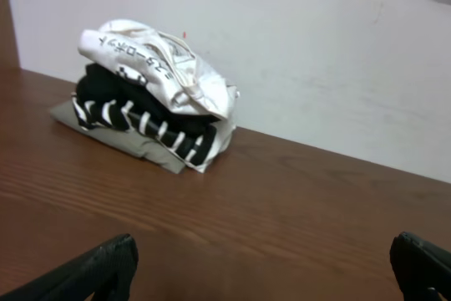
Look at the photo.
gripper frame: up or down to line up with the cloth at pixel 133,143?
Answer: down
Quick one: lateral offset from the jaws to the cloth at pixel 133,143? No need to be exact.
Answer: left: 20 cm
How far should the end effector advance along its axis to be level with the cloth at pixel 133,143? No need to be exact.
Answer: 30 cm
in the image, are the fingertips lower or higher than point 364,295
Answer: higher
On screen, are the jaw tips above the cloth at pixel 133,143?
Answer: no
